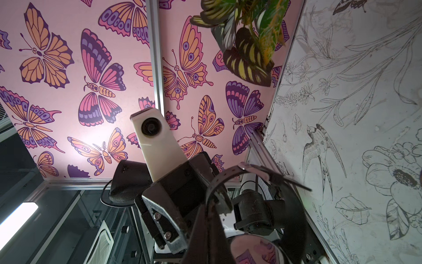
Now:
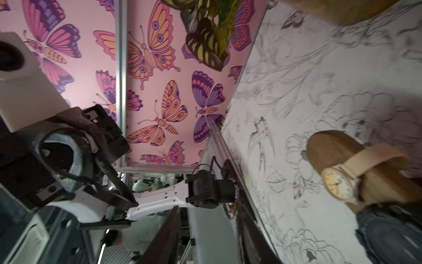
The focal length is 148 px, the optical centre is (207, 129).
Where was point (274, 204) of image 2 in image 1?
[355, 240]
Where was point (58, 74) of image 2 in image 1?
[110, 106]
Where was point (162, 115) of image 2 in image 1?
[199, 131]
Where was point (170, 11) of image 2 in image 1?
[198, 28]
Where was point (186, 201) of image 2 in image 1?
[235, 228]
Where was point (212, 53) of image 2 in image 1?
[256, 66]
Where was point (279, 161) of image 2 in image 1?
[354, 181]
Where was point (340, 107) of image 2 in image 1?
out of view
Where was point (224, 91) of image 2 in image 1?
[262, 97]
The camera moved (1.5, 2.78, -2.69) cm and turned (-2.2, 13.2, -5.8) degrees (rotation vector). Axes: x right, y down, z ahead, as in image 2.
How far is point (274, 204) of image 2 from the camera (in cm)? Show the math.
Match in image 1: (355, 240)
Lens distortion: small, but non-square pixels can throw off triangulation
Estimated depth ≈ 32.7 cm
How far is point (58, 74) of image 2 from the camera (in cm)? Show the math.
Match in image 1: (110, 106)
Lens distortion: small
Without the rotation = (110, 106) rotated by (2.2, -13.2, 5.8) degrees = (54, 81)
Parallax in y = 81 - 74 = 7 px, too small to triangulate
Estimated depth ≈ 47.3 cm
